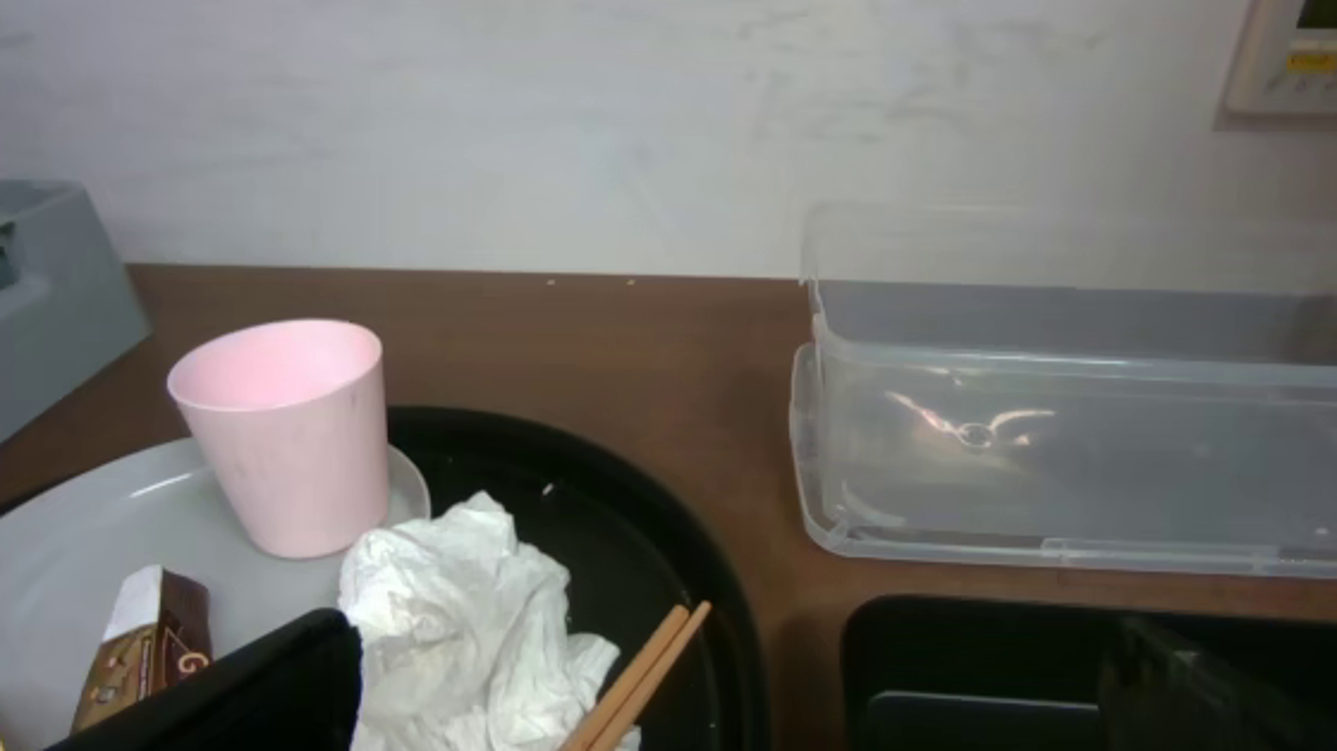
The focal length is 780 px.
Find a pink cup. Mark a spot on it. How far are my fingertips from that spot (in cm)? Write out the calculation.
Where the fingertips would meet: pixel (723, 653), depth ~ 9.5 cm
Pink cup: pixel (309, 458), depth ~ 30.0 cm
Ahead = object depth - fingertip depth = 30.0 - 9.5 = 20.5 cm
Right of the fingertips ~ -16.1 cm
Down from the fingertips ~ 0.0 cm
Straight-line distance = sqrt(ahead**2 + right**2 + down**2) = sqrt(20.5**2 + (-16.1)**2 + 0.0**2) = 26.1 cm
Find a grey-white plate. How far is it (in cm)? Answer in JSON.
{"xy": [139, 515], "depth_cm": 35.2}
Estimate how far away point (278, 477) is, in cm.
30.1
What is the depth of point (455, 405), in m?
0.458
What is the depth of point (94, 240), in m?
0.487
